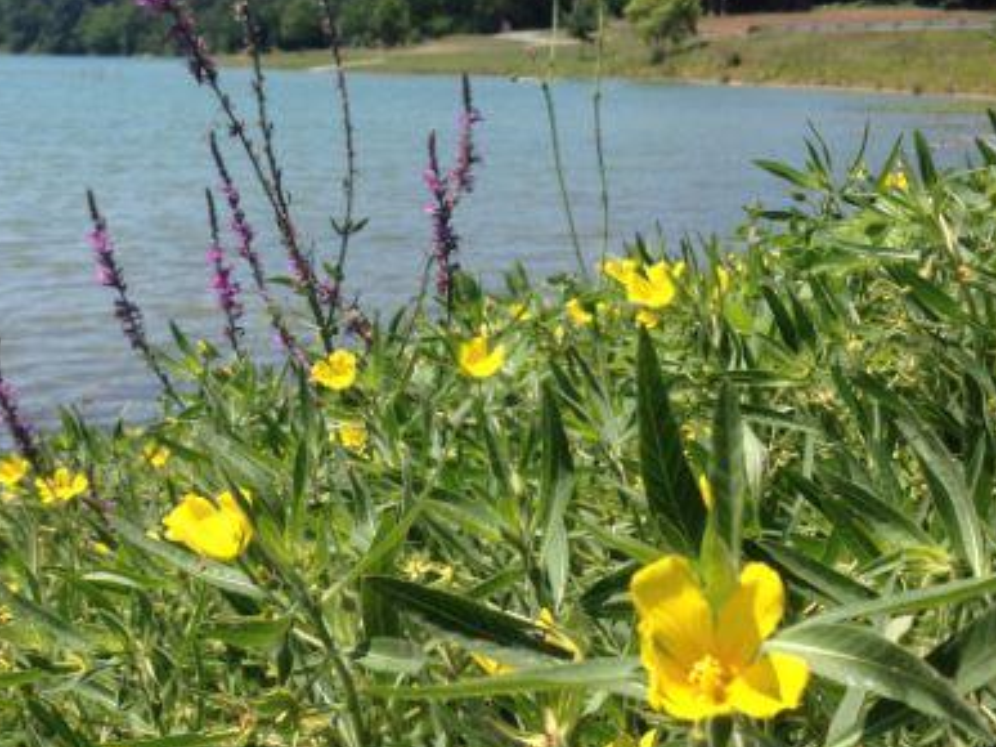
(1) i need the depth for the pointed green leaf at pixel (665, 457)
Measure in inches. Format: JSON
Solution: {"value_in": 21.1}
